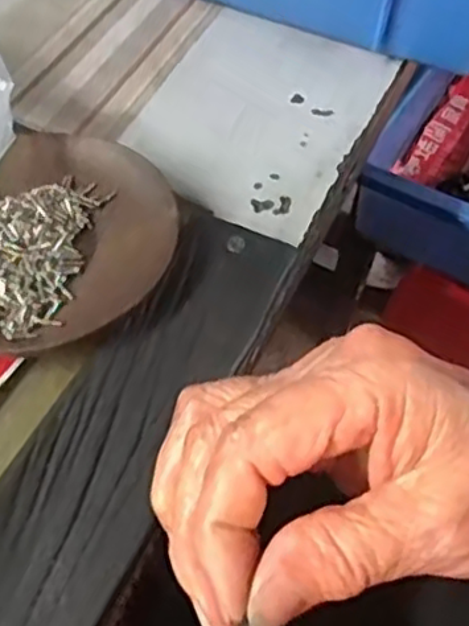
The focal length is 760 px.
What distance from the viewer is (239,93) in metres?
0.401

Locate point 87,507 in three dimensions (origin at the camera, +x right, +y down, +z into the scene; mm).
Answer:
(-47, 61, 253)

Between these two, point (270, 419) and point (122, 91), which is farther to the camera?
point (122, 91)

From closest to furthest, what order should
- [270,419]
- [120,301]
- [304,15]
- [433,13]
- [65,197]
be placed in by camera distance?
[270,419] → [120,301] → [65,197] → [433,13] → [304,15]

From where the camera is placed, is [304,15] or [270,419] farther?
[304,15]

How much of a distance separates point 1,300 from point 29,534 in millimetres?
86

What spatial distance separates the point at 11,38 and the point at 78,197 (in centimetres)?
14.5

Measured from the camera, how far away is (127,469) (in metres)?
0.262

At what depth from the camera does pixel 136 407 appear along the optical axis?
27.6 cm

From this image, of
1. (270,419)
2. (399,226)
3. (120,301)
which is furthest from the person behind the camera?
(399,226)

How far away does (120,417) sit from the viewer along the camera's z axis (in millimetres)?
273

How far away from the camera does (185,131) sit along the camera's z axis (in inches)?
14.84

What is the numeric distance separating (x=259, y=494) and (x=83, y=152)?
188mm

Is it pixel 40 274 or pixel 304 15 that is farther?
pixel 304 15

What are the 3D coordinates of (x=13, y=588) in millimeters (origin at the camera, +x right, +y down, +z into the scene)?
(-65, 80, 235)

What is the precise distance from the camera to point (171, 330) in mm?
294

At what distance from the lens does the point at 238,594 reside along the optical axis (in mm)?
197

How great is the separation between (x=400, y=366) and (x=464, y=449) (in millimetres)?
26

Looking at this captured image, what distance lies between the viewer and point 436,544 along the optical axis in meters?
0.200

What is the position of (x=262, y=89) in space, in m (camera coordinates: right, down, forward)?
(0.015, -0.122, 0.404)

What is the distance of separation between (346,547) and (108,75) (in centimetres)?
28.7

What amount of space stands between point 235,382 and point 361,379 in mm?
50

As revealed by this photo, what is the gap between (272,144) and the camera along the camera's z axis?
1.230 ft
